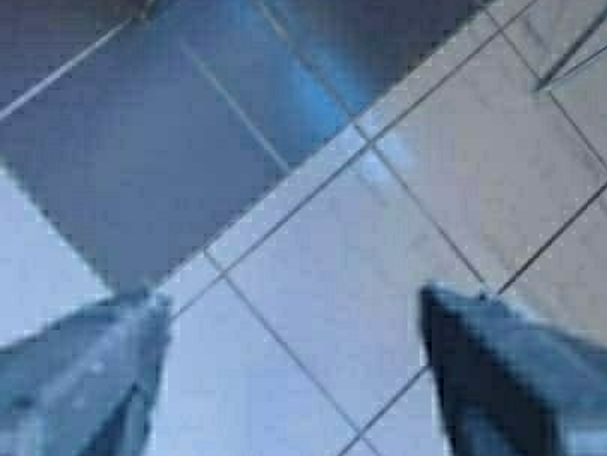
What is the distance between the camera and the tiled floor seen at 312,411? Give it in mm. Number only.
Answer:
1309
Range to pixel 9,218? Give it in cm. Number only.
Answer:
123.8
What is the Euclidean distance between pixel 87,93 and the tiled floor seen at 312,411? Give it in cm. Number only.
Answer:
50.6
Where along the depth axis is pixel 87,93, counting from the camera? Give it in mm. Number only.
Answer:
1284
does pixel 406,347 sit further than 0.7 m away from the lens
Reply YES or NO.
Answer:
YES
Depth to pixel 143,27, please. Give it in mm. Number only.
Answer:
1314
